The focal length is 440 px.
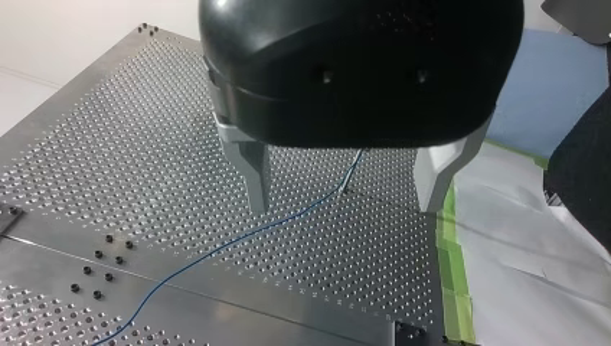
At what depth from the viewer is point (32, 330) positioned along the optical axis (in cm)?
52.9

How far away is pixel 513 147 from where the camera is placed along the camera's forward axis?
3.994 feet

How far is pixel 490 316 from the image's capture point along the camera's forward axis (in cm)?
74.6

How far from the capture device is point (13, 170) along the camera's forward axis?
2.280 ft

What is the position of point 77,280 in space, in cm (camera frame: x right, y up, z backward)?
(-31.4, -12.6, -59.1)

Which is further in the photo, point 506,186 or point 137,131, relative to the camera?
point 506,186

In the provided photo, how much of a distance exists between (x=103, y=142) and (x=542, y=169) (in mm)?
1069

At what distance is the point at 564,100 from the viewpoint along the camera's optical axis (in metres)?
1.332

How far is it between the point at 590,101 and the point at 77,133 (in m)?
1.382

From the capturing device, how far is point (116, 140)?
31.75 inches

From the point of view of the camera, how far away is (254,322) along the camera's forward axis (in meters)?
0.617

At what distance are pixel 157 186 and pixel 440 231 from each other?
0.538 meters

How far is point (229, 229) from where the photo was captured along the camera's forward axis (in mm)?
725

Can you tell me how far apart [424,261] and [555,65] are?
967 millimetres

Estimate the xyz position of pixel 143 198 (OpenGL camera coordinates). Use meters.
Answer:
(-0.276, -0.019, -0.726)

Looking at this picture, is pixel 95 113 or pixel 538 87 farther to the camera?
pixel 538 87

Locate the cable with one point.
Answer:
(238, 238)

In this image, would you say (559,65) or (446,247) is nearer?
(446,247)
